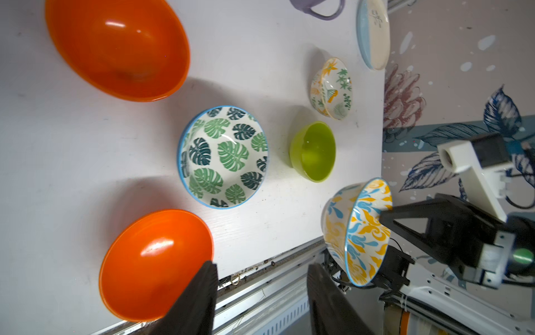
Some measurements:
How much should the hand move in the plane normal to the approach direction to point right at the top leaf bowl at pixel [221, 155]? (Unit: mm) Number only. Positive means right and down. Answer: [-63, +27]
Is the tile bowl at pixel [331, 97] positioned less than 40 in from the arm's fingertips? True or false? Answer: true
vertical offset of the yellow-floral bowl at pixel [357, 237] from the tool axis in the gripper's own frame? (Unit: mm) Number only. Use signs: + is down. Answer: +121
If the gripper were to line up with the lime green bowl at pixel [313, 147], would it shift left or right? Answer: right
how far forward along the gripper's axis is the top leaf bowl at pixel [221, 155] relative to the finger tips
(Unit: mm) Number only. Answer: 191
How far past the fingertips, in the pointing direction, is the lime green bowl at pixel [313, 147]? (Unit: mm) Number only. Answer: 310
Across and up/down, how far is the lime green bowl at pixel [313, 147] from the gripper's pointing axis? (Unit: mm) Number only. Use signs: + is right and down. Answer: [+104, +63]
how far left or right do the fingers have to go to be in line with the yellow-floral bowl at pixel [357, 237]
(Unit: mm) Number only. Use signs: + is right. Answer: +133
